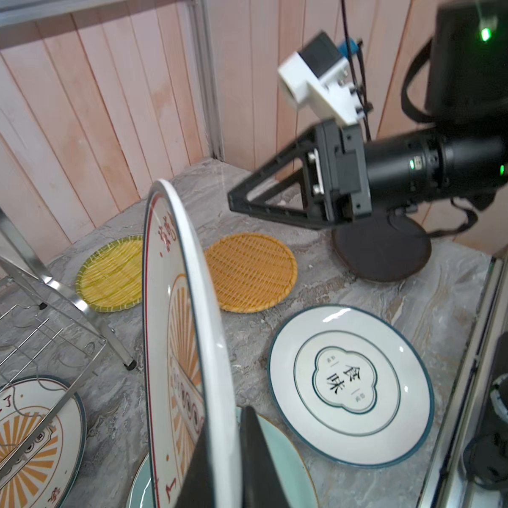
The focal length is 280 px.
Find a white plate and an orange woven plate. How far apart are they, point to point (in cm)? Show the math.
White plate: at (352, 390), depth ≈ 36.9 cm
Orange woven plate: at (251, 263), depth ≈ 52.8 cm
Offset in the image plane ≈ 19.4 cm
Depth offset = 52.8 − 36.9 = 15.9 cm
Distance = √(offset in the image plane² + depth offset²) = √(19.4² + 15.9²) = 25.1 cm
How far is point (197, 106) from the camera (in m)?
0.782
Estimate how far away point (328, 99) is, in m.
0.229
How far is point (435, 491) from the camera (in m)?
0.300
